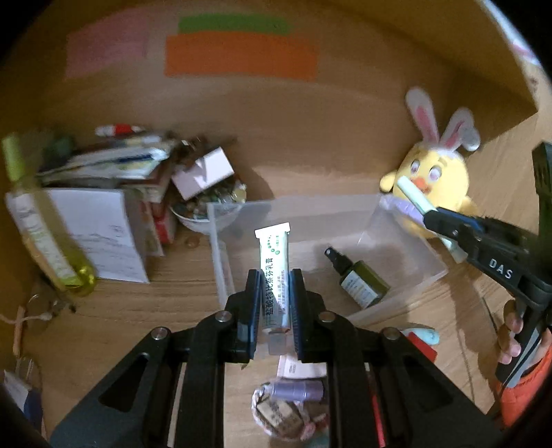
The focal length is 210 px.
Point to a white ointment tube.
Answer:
(273, 248)

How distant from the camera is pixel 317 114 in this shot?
0.946 feet

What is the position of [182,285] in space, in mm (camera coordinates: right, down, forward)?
(-112, 73, 228)

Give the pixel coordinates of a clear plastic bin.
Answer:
(217, 255)

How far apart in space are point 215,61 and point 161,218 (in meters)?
0.213

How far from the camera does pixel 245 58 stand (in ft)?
0.696

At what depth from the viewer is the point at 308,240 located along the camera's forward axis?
0.311 m

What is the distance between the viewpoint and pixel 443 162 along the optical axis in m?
0.260

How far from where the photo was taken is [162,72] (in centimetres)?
19.4

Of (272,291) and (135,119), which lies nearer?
(272,291)

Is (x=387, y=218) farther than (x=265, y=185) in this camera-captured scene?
No

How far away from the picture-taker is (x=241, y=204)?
0.235m

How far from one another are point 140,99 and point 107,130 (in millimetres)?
67

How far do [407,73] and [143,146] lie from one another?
42.1 cm

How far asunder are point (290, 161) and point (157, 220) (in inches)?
8.68

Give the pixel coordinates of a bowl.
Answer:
(204, 214)

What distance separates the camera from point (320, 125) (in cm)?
30.2

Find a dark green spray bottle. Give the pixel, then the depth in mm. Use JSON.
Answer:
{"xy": [361, 281], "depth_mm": 214}

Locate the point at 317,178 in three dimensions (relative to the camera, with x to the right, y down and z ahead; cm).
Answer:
(7.4, -8.0, 36.7)

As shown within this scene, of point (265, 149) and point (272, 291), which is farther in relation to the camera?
point (265, 149)

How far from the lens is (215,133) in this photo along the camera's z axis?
0.276 meters

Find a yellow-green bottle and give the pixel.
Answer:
(41,224)
